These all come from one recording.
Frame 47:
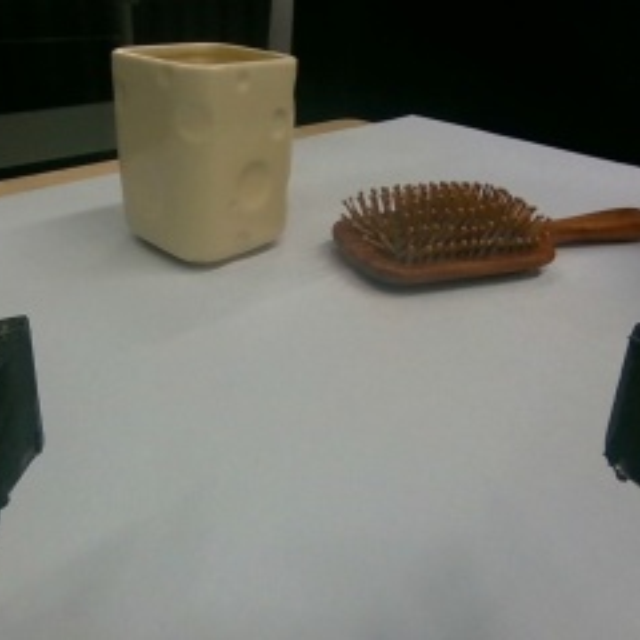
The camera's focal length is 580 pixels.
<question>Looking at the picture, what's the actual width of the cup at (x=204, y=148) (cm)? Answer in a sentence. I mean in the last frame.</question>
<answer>I'd estimate 9.9 cm.</answer>
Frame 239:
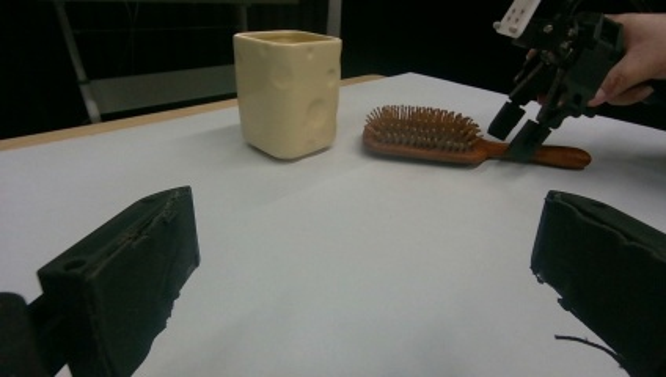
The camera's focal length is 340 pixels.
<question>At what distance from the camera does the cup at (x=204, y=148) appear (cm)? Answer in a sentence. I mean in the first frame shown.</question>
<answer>I'd say 29.8 cm.</answer>
